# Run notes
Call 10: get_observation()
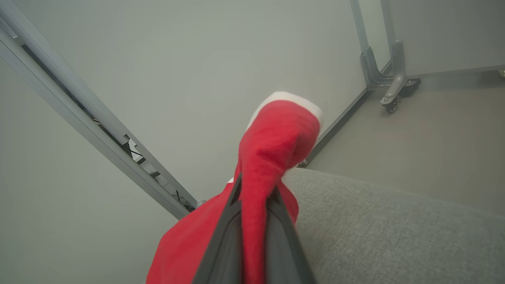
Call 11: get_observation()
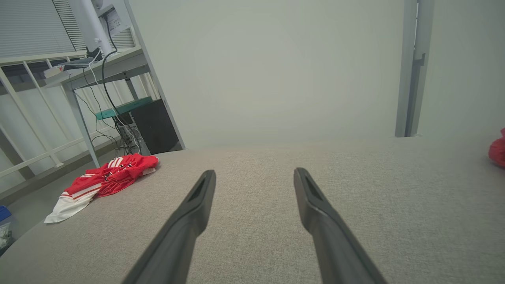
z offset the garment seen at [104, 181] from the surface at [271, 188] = 12.7 cm
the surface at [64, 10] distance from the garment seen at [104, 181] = 251.5 cm
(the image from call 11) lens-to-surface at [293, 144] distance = 49.4 cm
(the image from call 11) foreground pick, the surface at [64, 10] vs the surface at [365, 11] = the surface at [365, 11]
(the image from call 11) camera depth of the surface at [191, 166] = 48.3 cm
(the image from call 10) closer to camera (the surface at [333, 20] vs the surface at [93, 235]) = the surface at [93, 235]
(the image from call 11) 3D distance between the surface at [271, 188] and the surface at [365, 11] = 60.3 cm
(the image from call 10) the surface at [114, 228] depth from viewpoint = 45.7 cm
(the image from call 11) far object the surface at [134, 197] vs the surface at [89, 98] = the surface at [89, 98]
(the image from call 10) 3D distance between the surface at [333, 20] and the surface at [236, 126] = 53.2 cm
